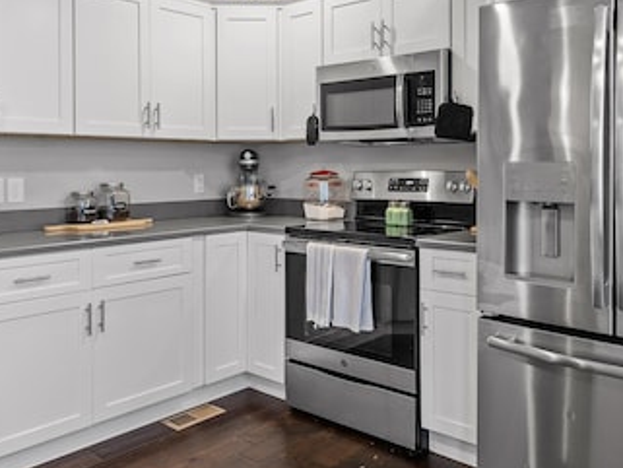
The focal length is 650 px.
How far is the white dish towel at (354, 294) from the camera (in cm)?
289.1
